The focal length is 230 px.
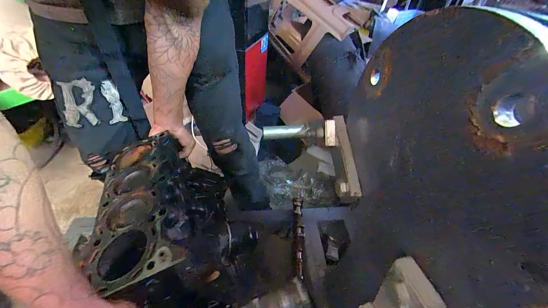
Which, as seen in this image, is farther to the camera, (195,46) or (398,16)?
(398,16)

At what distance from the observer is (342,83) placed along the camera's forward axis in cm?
109.0

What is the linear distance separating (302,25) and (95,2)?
4.194 feet

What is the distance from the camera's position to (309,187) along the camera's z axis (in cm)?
101.9

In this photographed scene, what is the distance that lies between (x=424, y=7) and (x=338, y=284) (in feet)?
7.244

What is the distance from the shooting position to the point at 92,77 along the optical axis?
1.428ft

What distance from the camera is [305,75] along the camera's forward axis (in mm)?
1260

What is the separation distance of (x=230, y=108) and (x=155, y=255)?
34.2cm

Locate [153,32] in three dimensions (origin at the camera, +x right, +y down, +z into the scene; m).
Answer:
(-0.197, -0.199, 0.379)

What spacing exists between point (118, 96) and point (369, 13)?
83.31 inches

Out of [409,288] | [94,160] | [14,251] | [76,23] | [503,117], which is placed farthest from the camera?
[94,160]

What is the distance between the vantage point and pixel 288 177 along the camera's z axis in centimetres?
106.0

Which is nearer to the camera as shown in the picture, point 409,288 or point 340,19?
point 409,288

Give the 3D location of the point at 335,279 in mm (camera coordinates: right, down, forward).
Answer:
(191, 391, 720)

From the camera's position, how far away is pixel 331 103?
1.122 metres

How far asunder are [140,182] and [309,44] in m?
1.091

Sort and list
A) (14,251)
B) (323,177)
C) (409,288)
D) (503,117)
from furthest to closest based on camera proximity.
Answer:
(323,177), (14,251), (409,288), (503,117)

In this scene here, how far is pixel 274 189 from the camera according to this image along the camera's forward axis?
3.383 ft

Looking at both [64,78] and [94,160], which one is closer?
[64,78]

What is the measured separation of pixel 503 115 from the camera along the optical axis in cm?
10.2

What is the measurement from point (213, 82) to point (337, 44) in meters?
0.852

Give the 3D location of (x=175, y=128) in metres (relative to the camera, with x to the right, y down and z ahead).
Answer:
(-0.222, -0.058, 0.523)

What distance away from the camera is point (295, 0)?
3.864 ft
